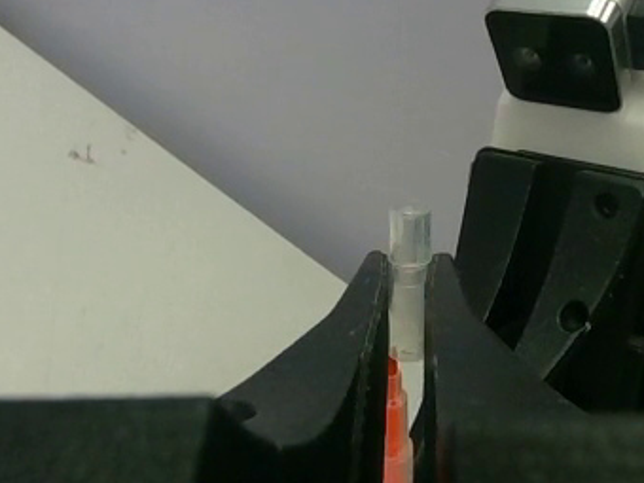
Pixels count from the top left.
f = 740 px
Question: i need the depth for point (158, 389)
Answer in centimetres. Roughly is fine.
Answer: 57 cm

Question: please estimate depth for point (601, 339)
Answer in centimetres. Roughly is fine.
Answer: 21 cm

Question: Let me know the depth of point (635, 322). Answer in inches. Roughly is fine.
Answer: 9 in

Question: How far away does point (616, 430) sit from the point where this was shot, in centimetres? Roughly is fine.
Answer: 3 cm

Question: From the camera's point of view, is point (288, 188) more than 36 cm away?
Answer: yep

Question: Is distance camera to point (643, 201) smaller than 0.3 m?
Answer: yep

